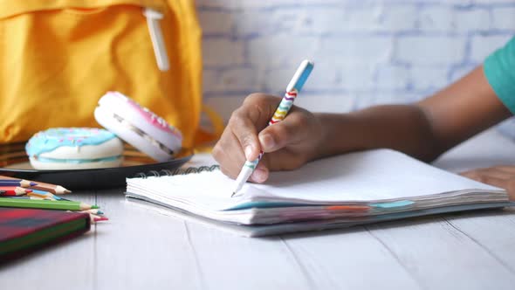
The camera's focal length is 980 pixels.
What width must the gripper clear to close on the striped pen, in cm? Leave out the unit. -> 0.8
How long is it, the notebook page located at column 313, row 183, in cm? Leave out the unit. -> 28.3
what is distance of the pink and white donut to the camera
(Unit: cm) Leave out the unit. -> 85.2
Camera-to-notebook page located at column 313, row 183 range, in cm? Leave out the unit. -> 76.1
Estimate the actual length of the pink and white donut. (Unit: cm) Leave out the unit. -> 8.1
